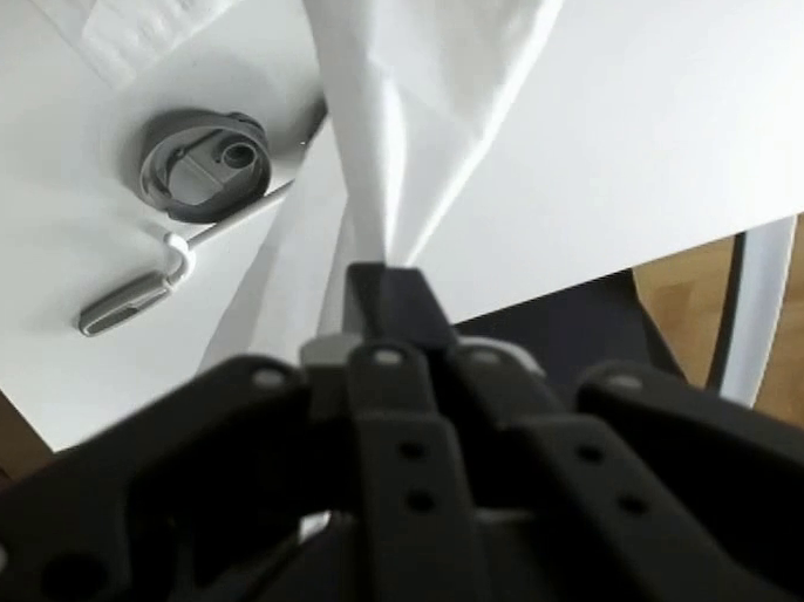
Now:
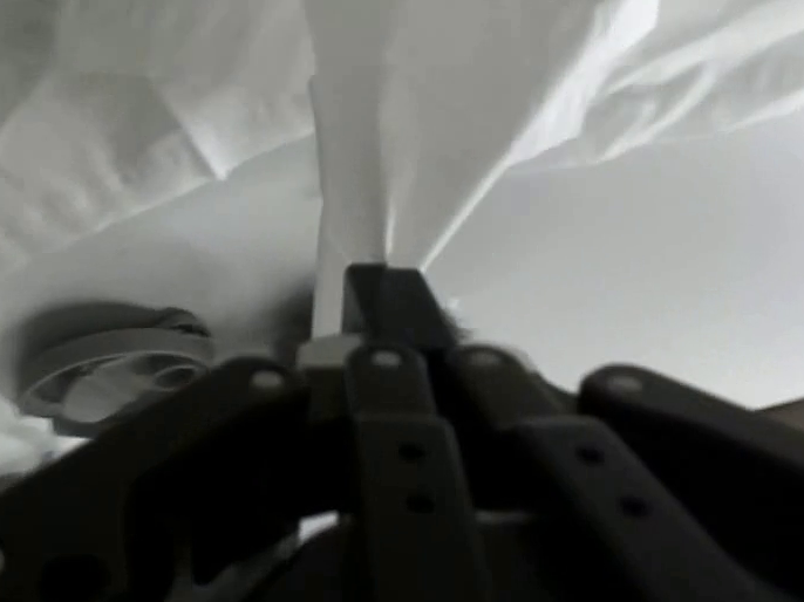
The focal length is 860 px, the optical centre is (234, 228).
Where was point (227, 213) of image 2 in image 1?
[254, 28]
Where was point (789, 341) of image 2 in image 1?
[774, 134]
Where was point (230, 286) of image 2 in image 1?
[268, 91]
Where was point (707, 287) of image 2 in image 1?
[661, 77]
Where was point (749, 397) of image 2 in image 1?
[768, 203]
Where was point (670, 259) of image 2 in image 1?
[614, 51]
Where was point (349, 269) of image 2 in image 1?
on the gripper
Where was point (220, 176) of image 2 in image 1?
out of view
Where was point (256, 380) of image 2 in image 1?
on the gripper
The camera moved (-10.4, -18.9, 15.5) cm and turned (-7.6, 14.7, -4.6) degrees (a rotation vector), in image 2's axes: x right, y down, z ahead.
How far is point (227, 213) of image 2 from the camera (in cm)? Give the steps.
Same point in image 1: (254, 28)
Lens distortion: small
Without the rotation = (254, 28) rotated by (7.6, -14.7, 4.6) degrees = (48, -111)
Shift in y = -111 - 213 = -324 px
Pixels from centre = -111 - 228 = -339 px
Depth = (focal length * move down - pixels from centre * move ahead) / shift = (860 * (-18.9) - (-339) * 15.5) / (-324) = (-16254 - (-5254.5)) / (-324) = -10999.5 / (-324) = 33.9 cm
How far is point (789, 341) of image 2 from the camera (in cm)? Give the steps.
Same point in image 1: (774, 134)
Lens distortion: small
Without the rotation = (774, 134) rotated by (7.6, -14.7, 4.6) degrees = (520, 65)
Shift in y = 65 - 341 = -276 px
Pixels from centre = 65 - 228 = -163 px
Depth = (focal length * move down - pixels from centre * move ahead) / shift = (860 * (-18.9) - (-163) * 15.5) / (-276) = (-16254 - (-2526.5)) / (-276) = -13727.5 / (-276) = 49.7 cm
